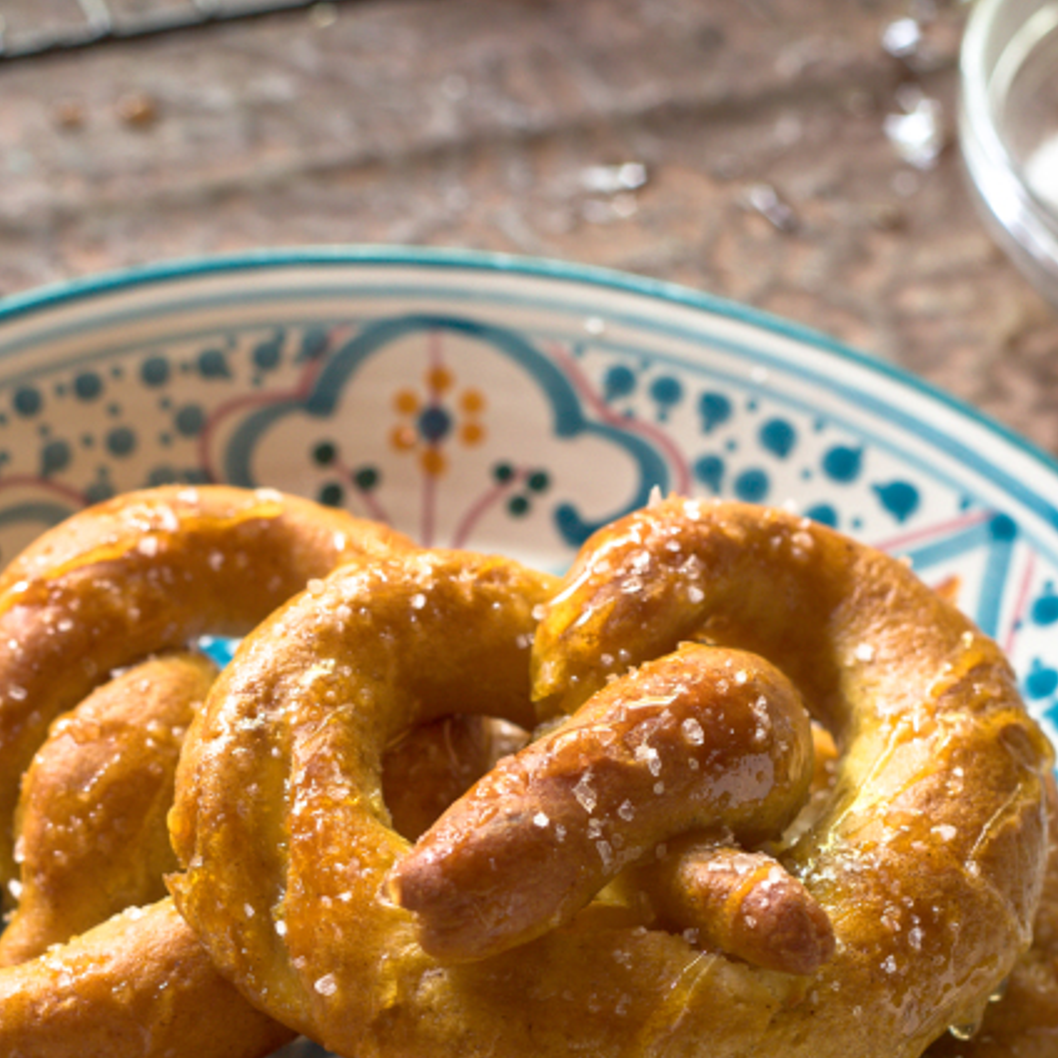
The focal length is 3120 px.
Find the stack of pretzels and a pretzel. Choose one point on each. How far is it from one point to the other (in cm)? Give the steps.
Stack of pretzels: pixel (487, 969), depth: about 35.9 cm
Pretzel: pixel (610, 969), depth: about 35.9 cm
Gap in the image plane: about 1.4 cm
Depth gap = 35.9 - 35.9 = 0.0 cm
Straight-line distance = sqrt(gap in the image plane^2 + depth gap^2) = sqrt(1.4^2 + 0.0^2) = 1.4 cm
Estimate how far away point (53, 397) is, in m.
0.474
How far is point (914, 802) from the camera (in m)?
0.375
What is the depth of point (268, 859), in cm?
37.3
